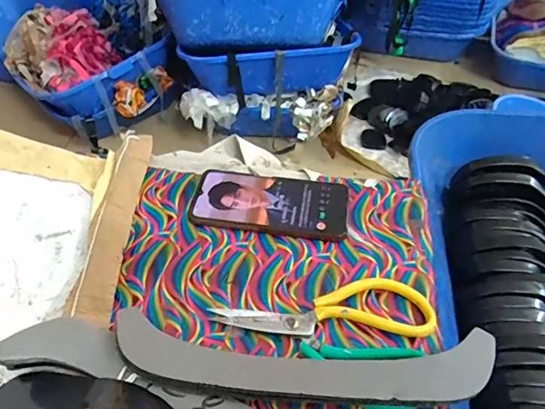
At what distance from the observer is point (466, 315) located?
1.850 feet

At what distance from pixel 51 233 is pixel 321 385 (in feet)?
0.976

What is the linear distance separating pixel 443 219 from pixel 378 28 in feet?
4.931

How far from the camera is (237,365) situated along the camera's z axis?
34.9cm

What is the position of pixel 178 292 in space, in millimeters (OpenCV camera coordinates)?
(-86, 81, 424)

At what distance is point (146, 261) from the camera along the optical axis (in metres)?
0.451

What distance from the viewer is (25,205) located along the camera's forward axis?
0.470 meters

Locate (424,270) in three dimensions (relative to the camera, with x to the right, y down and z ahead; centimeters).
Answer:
(14.5, 6.2, 43.7)

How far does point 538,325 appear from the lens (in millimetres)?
534

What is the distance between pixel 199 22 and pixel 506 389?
128.1cm

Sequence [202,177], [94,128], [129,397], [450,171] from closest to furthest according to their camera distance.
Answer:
[129,397], [202,177], [450,171], [94,128]

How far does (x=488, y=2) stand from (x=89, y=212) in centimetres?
209.5

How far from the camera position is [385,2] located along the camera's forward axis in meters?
1.777

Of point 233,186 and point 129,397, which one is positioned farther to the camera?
point 233,186

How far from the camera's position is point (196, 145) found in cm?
163.2

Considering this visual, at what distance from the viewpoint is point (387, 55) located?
207.1 centimetres

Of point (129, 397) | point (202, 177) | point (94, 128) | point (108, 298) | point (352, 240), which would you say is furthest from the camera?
point (94, 128)

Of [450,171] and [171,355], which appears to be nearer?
[171,355]

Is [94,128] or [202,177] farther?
[94,128]

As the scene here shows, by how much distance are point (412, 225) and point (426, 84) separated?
1540 mm

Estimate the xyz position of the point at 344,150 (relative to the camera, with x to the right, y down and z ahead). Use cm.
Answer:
(25.0, -18.7, 159.9)

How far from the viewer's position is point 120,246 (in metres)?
0.451

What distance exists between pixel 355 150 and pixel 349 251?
115.4 cm
